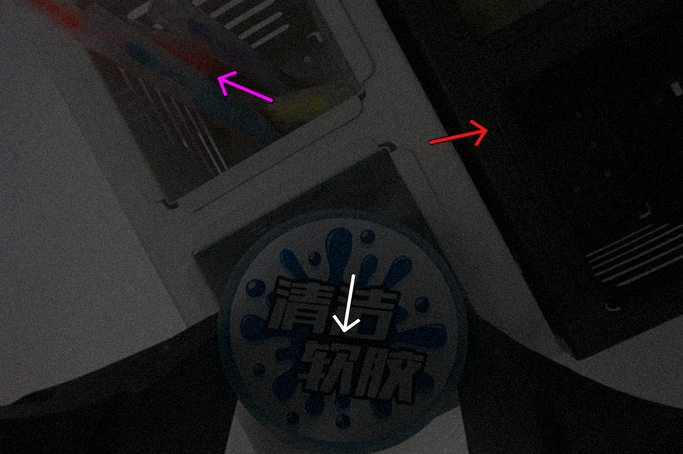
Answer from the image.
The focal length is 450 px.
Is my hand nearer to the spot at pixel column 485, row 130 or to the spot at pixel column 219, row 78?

spot at pixel column 485, row 130

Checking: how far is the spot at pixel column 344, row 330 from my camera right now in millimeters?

110

